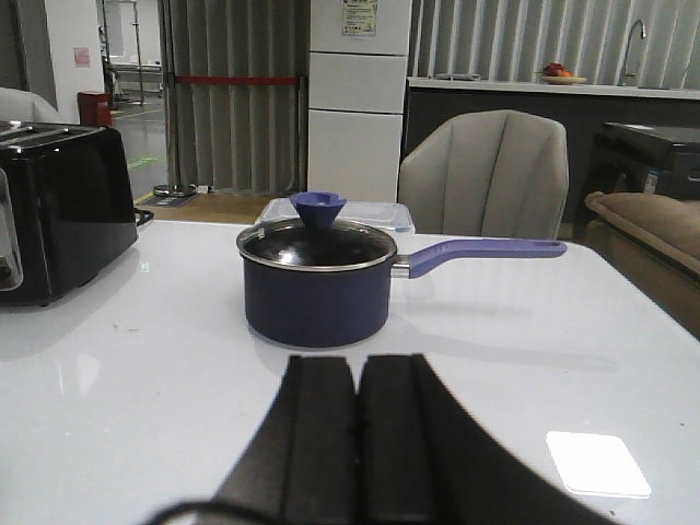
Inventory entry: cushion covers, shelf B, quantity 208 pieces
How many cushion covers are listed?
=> 208 pieces
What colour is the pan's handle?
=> The pan's handle is purple.
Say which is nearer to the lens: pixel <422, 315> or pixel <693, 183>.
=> pixel <422, 315>
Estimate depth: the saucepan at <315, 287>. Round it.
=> 51cm
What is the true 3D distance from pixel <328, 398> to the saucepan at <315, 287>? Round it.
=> 42cm
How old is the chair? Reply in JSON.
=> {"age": null, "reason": "can't tell from the photo"}
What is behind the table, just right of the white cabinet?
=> A light-coloured chair
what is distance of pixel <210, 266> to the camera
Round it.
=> 75cm
